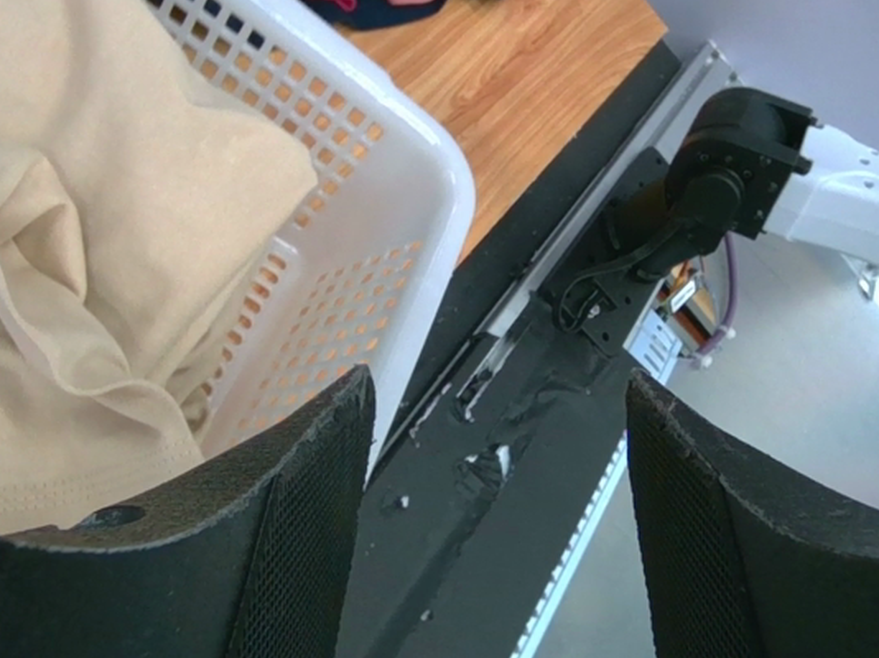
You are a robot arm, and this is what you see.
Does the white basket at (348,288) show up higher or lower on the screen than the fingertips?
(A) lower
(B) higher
B
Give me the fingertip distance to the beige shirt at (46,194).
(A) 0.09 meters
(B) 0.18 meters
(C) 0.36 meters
B
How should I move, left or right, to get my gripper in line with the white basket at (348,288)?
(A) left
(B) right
A
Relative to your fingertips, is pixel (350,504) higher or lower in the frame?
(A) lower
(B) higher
A
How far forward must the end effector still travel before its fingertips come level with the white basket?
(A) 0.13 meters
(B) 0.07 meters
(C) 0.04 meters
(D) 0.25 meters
A
